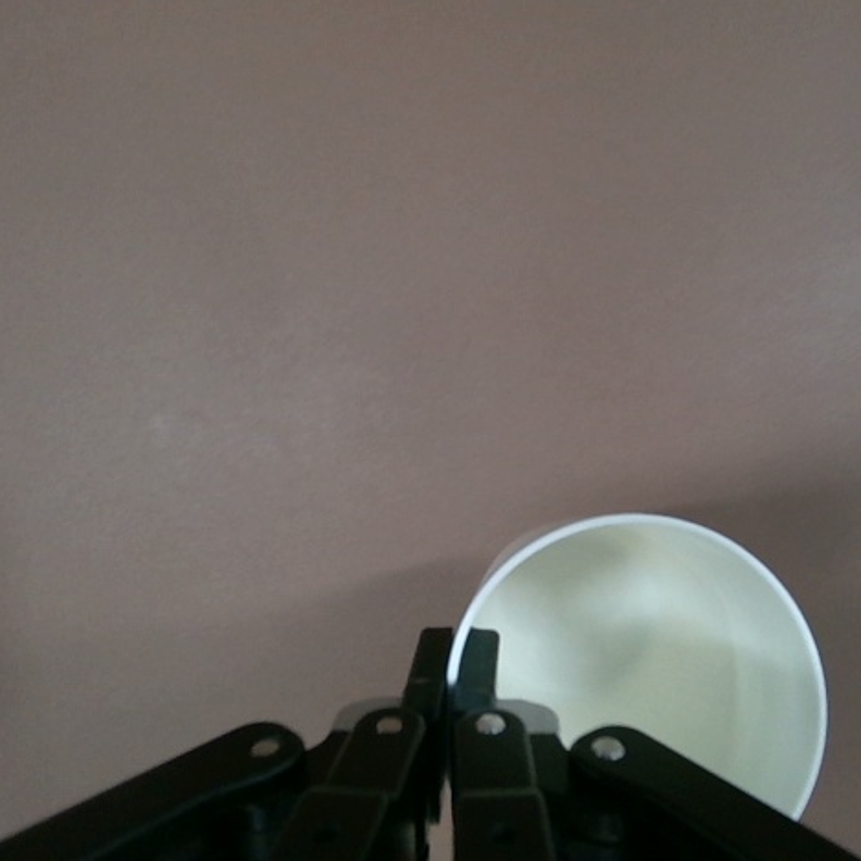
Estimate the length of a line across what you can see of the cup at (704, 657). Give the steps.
Real size: about 7.8 cm
Edges: (481, 586), (826, 697)
Size in pixels = sqrt((826 - 481)^2 + (697 - 586)^2) = 362 px
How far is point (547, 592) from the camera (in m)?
0.22
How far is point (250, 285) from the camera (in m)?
0.29
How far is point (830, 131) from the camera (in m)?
0.29
